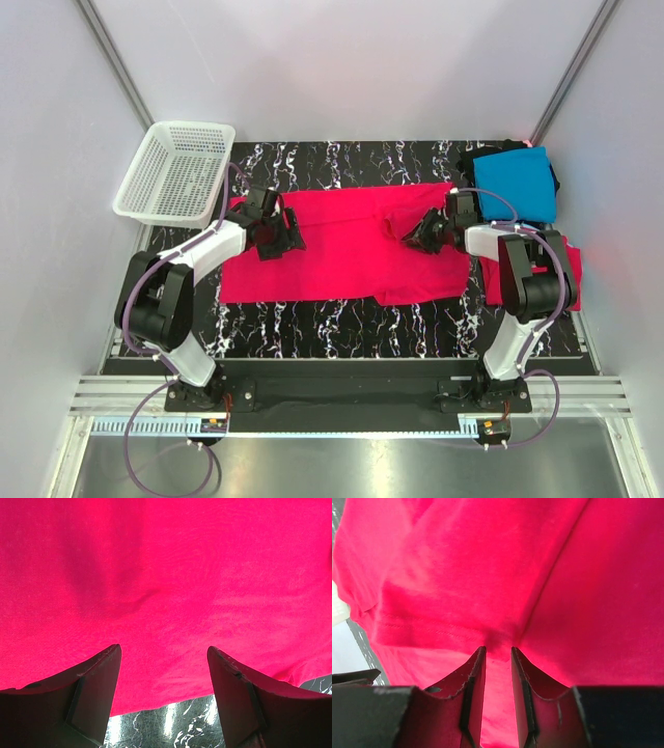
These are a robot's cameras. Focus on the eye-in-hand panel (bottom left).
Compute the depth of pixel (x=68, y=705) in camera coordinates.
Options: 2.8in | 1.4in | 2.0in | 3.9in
2.8in
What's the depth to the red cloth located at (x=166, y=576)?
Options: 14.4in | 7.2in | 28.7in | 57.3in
7.2in
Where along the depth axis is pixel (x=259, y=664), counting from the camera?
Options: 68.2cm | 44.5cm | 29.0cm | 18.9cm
29.0cm
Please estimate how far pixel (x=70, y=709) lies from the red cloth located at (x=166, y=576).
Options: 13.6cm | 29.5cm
13.6cm
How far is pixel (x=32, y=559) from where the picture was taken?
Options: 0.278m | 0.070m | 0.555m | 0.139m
0.139m
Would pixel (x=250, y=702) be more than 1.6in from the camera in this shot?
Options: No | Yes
Yes
